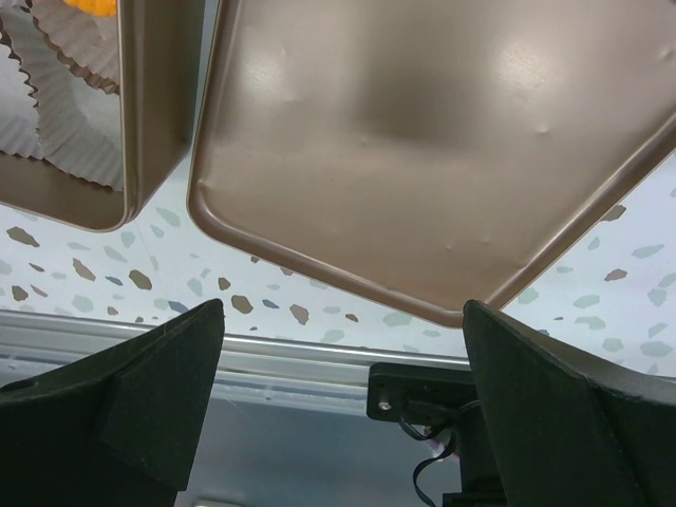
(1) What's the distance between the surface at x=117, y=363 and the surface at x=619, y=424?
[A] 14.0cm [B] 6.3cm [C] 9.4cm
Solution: [C]
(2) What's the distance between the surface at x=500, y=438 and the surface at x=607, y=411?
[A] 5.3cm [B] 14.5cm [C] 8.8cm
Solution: [A]
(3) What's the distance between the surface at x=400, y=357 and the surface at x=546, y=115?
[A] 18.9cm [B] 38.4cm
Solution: [A]
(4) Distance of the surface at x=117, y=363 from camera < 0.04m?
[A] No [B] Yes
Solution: [A]
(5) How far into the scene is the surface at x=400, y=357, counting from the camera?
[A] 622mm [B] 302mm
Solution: [B]
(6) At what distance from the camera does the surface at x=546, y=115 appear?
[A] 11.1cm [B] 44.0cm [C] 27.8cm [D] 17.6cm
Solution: [D]
